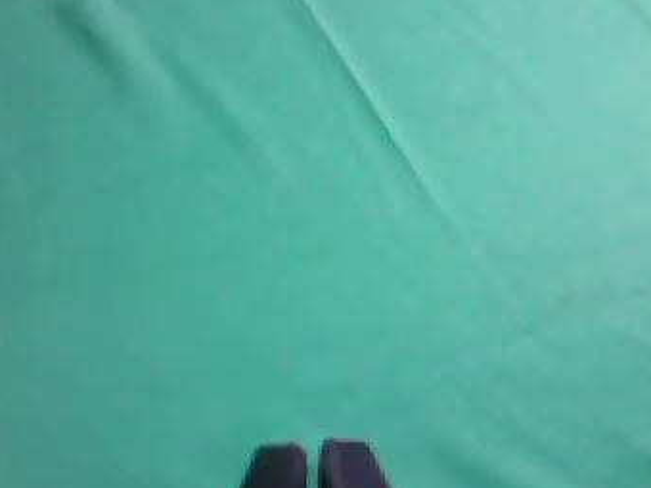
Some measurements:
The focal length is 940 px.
| depth of the point at [314, 226] | 508 millimeters |
| depth of the table seen at [75, 224] | 490 millimeters |
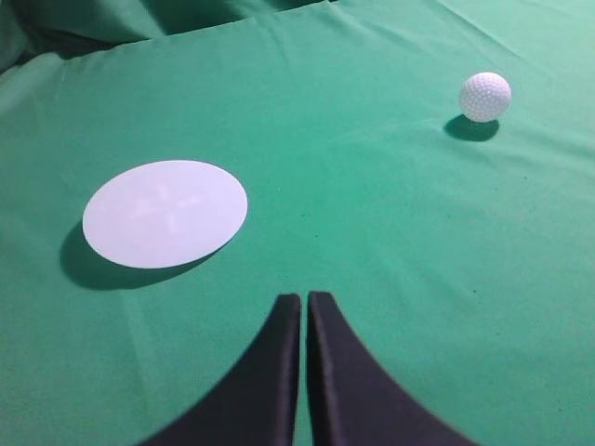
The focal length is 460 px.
| depth of the plate seen at [166, 212] | 340 millimeters |
| depth of the point at [421, 389] | 225 millimeters |
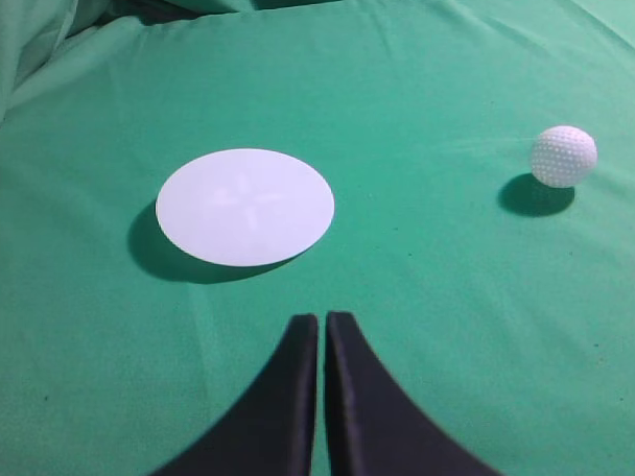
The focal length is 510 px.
| depth of the ball seen at [562, 155] | 318 millimeters |
| depth of the flat white round plate seen at [244, 207] | 342 millimeters |
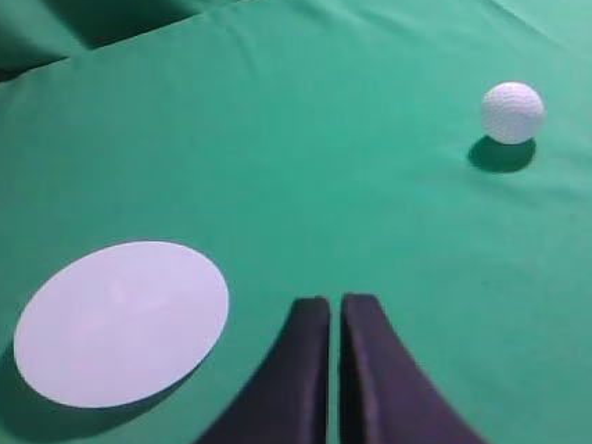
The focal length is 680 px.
| depth of the flat white plate seen at [121, 323] | 395 millimeters |
| depth of the ball seen at [513, 111] | 417 millimeters |
